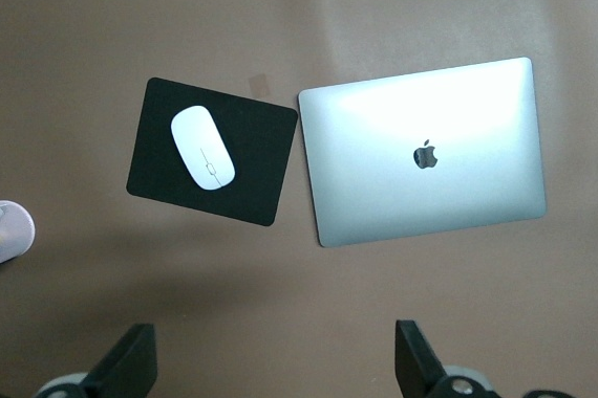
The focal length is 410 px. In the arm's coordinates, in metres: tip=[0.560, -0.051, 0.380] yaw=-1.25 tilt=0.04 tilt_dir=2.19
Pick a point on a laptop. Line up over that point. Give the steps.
Laptop: pixel (415, 154)
Going straight down, the gripper lands at: (307, 195)
Offset right in the picture ≈ 0.143 m
Offset up in the picture ≈ 0.052 m
Picture right, in the arm's axes = (cos(yaw), sin(yaw)) = (cos(-1.25), sin(-1.25)) = (0.315, -0.949)
Picture up, in the arm's axes = (-sin(yaw), cos(yaw)) = (0.949, 0.315)
Move = offset right * picture right + offset up * picture up = 0.143 * (0.315, -0.949) + 0.052 * (0.949, 0.315) = (0.094, -0.119) m
New position = tip + move = (0.560, -0.051) + (0.094, -0.119) = (0.654, -0.170) m
Distance to move = sqrt(0.094^2 + (-0.119)^2) = 0.152 m
Lined up already (within 0.02 m)? 0.152 >= 0.02, so no
